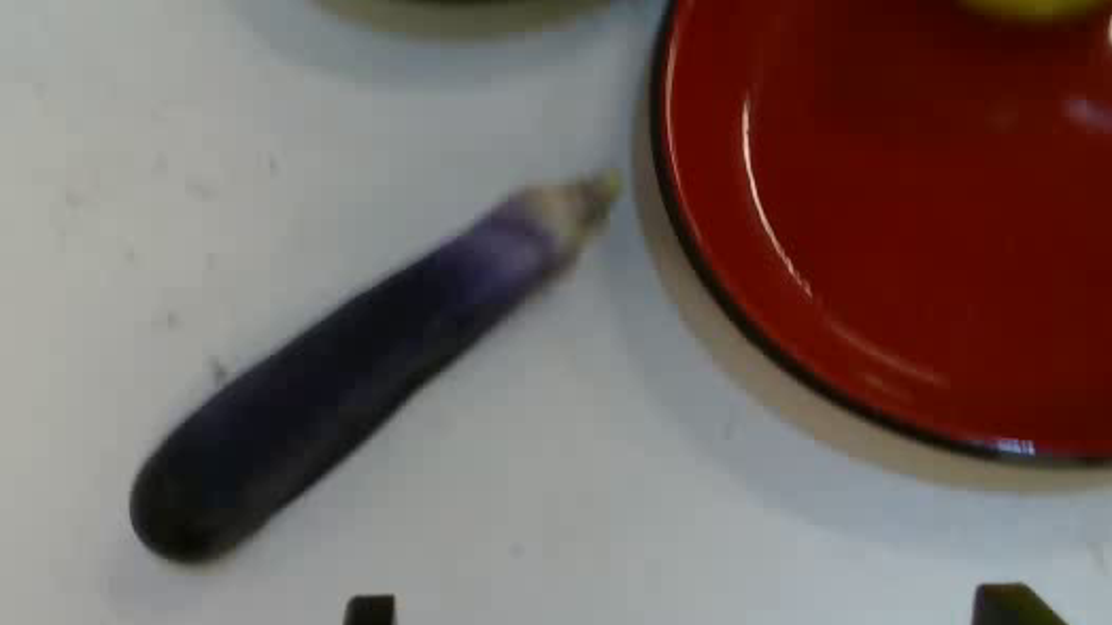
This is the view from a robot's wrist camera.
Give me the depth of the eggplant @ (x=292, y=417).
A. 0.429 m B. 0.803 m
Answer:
A.
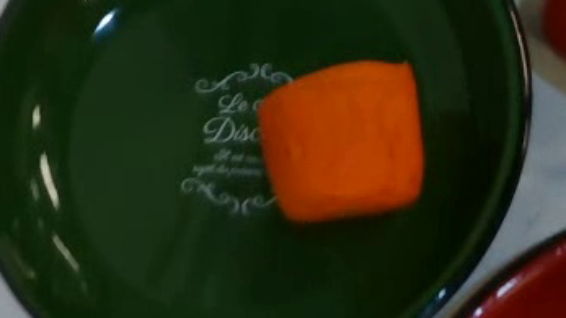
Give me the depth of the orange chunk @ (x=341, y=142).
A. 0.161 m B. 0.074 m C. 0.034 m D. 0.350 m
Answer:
D.
